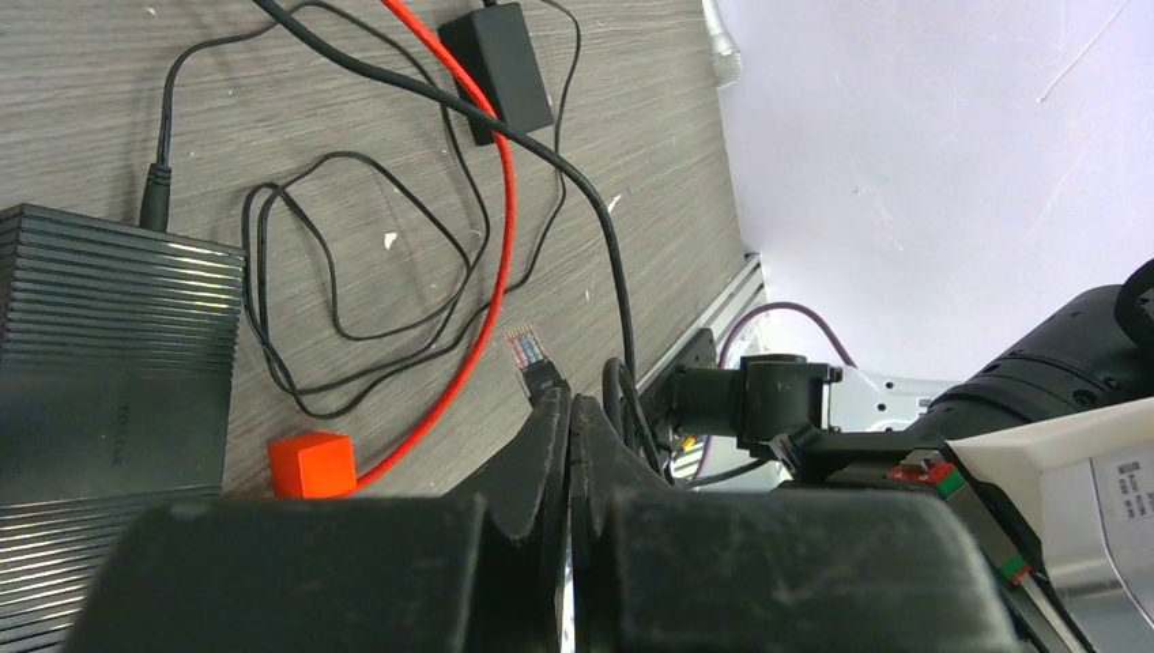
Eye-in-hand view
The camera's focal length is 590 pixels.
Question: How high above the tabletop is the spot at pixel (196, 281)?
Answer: It's 27 mm up.

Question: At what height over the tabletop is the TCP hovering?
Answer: The tips are 169 mm up.

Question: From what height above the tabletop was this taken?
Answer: The camera is at 257 mm.

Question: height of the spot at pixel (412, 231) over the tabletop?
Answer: Its height is 0 mm.

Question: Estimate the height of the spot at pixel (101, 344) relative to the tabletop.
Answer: It's 26 mm up.

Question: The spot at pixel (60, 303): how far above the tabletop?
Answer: It's 26 mm up.

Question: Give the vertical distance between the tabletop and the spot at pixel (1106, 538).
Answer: Its height is 276 mm.

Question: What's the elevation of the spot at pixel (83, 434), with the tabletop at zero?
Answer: Its height is 26 mm.

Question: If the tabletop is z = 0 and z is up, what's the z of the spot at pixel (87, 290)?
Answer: Its height is 27 mm.

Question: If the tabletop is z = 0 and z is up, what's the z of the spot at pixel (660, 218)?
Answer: It's 0 mm up.

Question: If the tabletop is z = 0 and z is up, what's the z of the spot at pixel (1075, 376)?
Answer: It's 279 mm up.

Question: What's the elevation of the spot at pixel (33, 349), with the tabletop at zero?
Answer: Its height is 26 mm.

